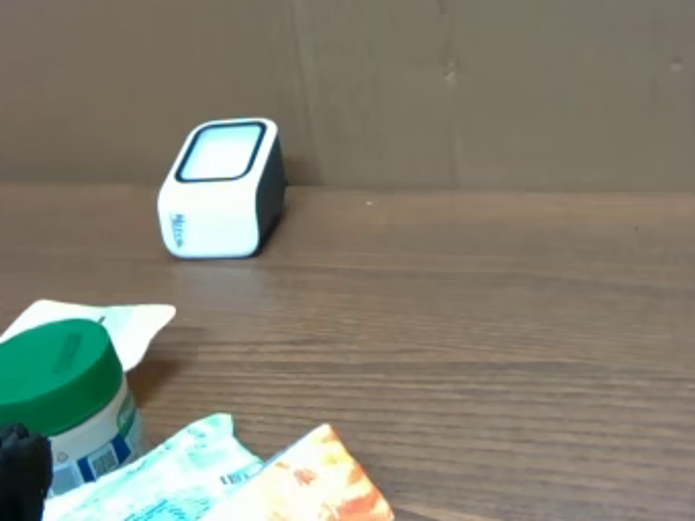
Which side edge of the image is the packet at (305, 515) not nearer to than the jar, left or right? left
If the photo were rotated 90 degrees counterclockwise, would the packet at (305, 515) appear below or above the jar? above
